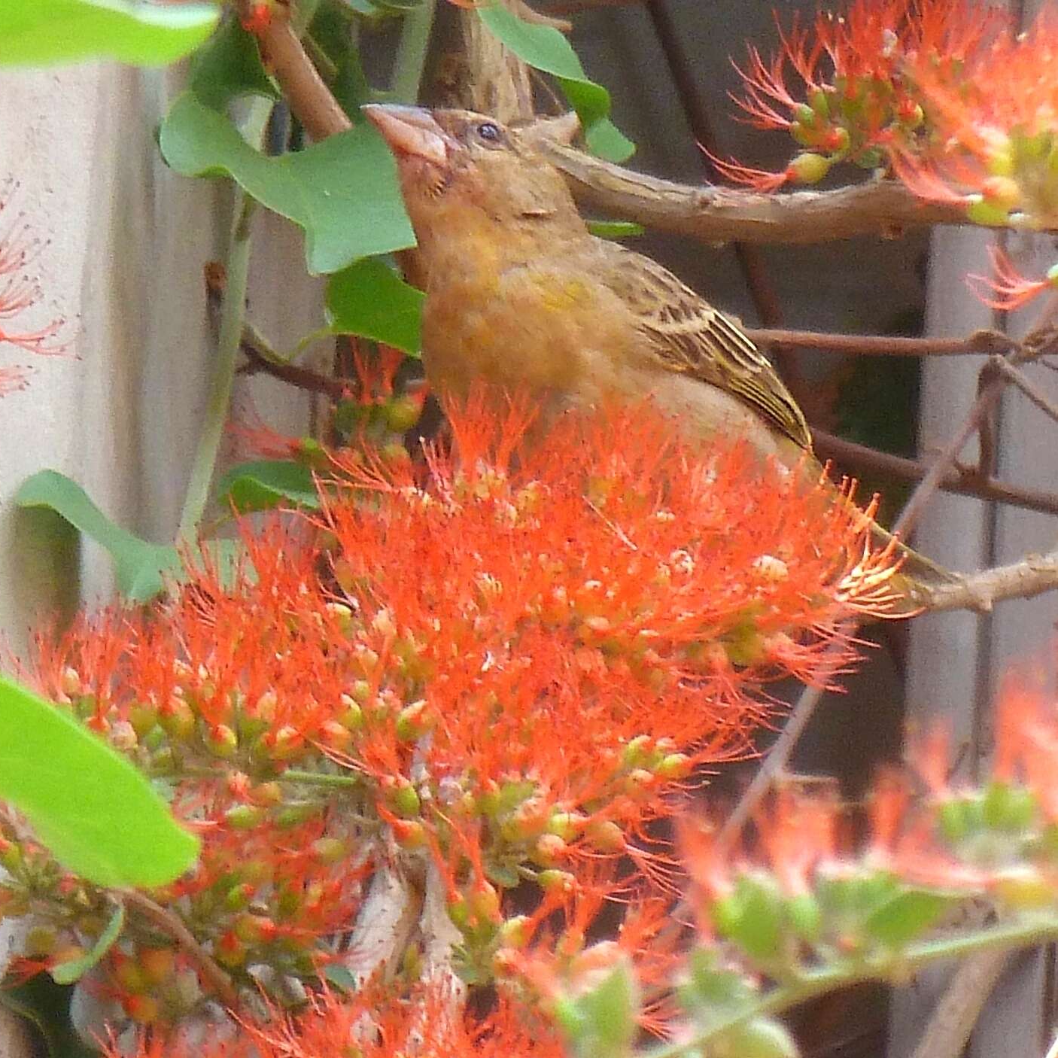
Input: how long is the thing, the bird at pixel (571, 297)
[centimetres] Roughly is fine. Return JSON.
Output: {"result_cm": 17}
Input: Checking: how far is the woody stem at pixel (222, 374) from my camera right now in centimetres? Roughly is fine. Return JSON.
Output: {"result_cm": 58}
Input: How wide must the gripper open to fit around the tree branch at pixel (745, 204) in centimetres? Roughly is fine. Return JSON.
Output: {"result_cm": 1}
